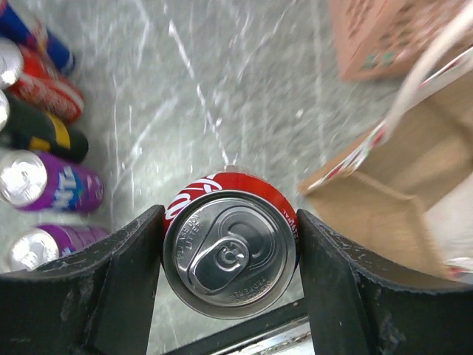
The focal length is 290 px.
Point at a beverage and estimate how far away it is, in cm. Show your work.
Location: (38, 181)
Opposite edges: (50, 208), (52, 156)
Size in pixels = sqrt((52 - 50)^2 + (208 - 156)^2) = 52 px
Physical size: about 5.4 cm
Depth = focal length * physical size / size in pixels = 290 * 5.4 / 52 = 30.1 cm
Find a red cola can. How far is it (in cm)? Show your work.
Location: (230, 255)
Opposite edges: (230, 171), (230, 318)
Size in pixels = 318 - 171 = 147 px
Physical size: about 6.2 cm
Depth = focal length * physical size / size in pixels = 290 * 6.2 / 147 = 12.2 cm
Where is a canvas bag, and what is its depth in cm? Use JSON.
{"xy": [395, 192], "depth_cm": 23.3}
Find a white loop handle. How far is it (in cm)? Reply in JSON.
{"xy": [462, 22], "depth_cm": 16.4}
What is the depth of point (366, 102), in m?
0.395
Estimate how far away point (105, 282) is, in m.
0.075
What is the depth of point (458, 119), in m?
0.358
